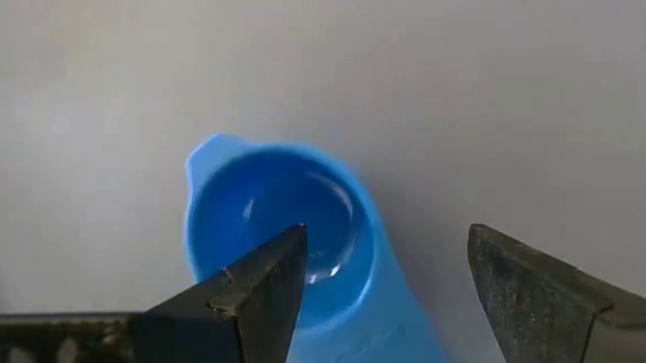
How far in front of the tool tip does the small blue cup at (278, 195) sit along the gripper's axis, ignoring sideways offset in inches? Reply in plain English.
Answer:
Around 1.4 in to go.
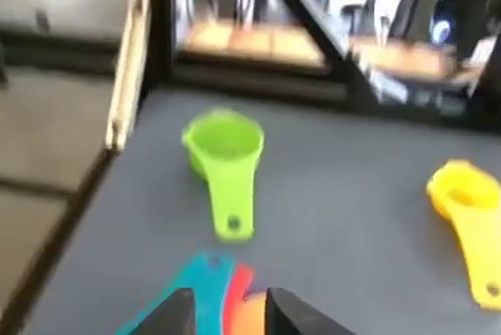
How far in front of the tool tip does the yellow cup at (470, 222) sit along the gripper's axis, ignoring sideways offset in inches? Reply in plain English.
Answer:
Around 9.7 in to go.
